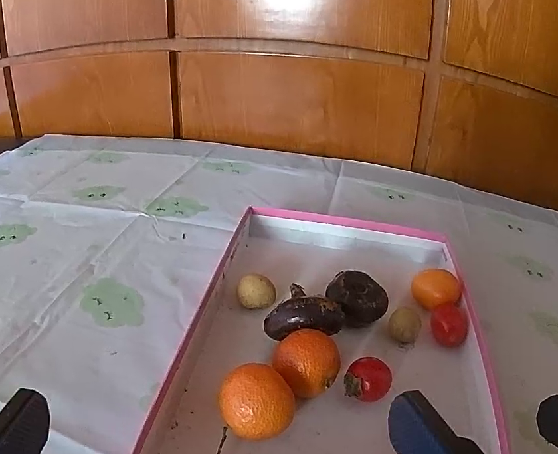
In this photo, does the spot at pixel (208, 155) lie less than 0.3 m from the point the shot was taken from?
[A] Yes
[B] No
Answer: [B]
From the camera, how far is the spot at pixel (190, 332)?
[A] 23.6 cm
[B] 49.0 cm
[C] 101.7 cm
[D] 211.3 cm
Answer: [A]
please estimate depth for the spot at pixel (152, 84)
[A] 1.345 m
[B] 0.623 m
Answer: [B]
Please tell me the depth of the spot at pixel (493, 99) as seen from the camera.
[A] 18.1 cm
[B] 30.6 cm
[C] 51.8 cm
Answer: [C]
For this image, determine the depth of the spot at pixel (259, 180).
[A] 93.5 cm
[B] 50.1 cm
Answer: [B]
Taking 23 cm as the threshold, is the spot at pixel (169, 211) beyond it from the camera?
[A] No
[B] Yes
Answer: [B]
